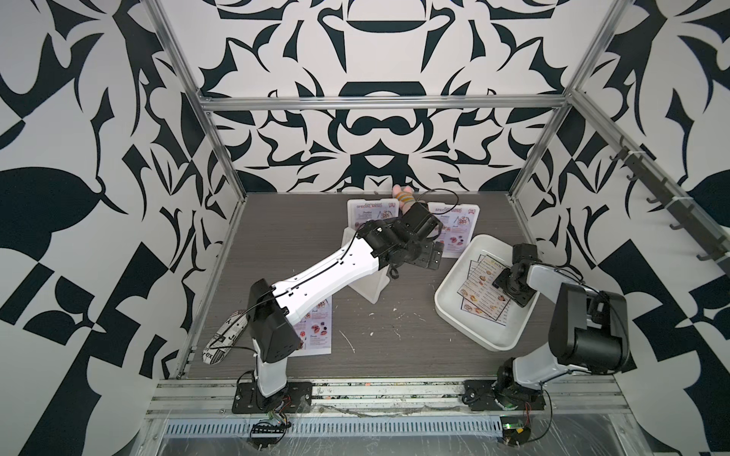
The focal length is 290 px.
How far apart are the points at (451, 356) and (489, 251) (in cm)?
40.3
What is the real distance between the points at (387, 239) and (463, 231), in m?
0.525
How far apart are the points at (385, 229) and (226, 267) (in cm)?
73.1
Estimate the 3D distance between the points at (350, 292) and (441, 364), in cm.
34.1
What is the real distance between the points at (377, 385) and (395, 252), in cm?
47.4
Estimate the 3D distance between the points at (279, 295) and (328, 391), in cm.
46.2
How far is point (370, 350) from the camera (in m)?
0.833
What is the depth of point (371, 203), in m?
0.923
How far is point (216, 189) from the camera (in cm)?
109.1
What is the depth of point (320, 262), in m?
0.495
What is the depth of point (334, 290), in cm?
49.3
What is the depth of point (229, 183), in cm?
118.6
